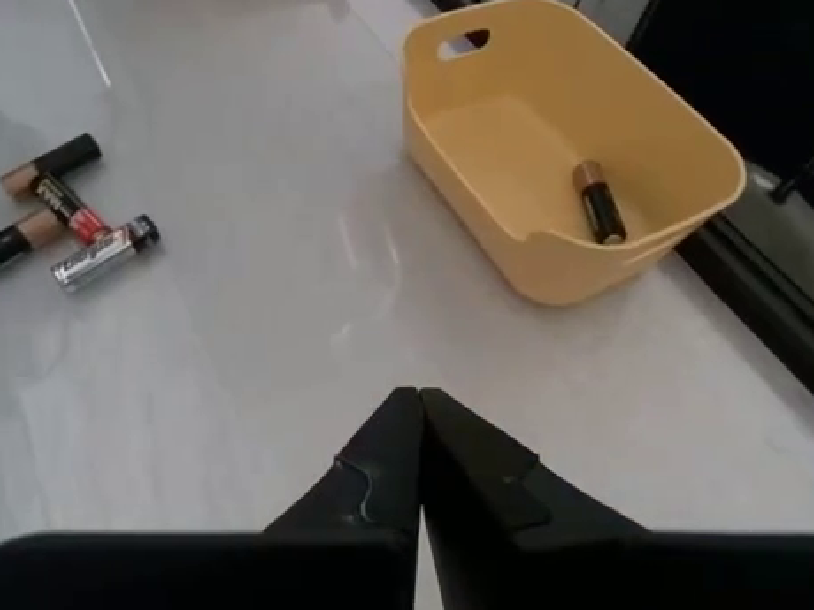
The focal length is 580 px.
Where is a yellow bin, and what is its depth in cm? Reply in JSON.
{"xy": [567, 138], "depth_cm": 31.8}
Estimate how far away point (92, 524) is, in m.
0.209
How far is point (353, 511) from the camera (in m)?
0.062
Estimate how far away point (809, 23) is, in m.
1.176
